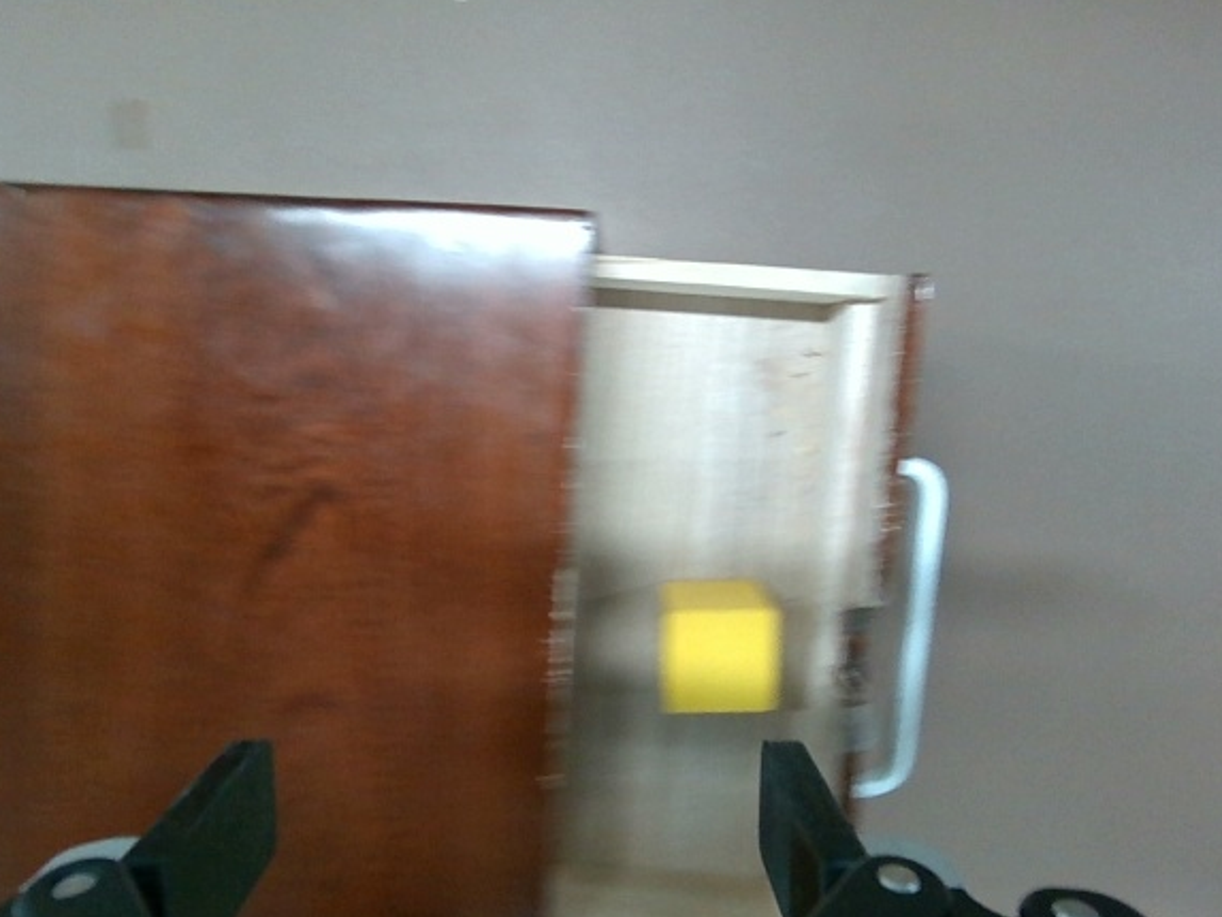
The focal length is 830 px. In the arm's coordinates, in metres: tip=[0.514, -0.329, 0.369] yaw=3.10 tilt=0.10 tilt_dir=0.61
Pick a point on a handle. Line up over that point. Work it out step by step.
Handle: pixel (922, 474)
Spot straight below the gripper: (591, 506)
Gap right in the picture ~ 0.156 m
Gap up in the picture ~ 0.017 m
Picture right, in the arm's axes = (cos(yaw), sin(yaw)) = (cos(3.10), sin(3.10)) = (-0.999, 0.042)
Picture up, in the arm's axes = (-sin(yaw), cos(yaw)) = (-0.042, -0.999)
Move = gap right * picture right + gap up * picture up = 0.156 * (-0.999, 0.042) + 0.017 * (-0.042, -0.999) = (-0.157, -0.010) m
Target = tip + move = (0.514, -0.329) + (-0.157, -0.010) = (0.357, -0.339) m
Length of the move = sqrt((-0.157)**2 + (-0.010)**2) = 0.157 m
Lined up to begin with (within 0.02 m)? 0.157 >= 0.02, so no
